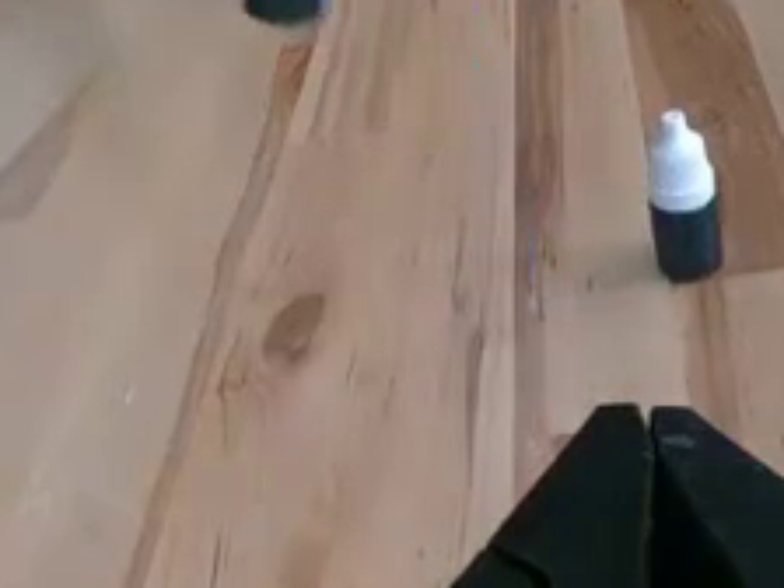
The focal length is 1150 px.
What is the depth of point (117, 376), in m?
0.34
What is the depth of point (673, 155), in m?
0.30
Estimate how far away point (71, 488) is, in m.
0.30
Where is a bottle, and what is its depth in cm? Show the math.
Location: (687, 222)
Opposite edges: (678, 113), (689, 281)
Span in pixels = √((689 - 678)² + (281 - 113)²) = 168 px
Real span ≈ 4.7 cm
Distance = focal length · real span / span in pixels = 1150 · 4.7 / 168 = 32.2 cm
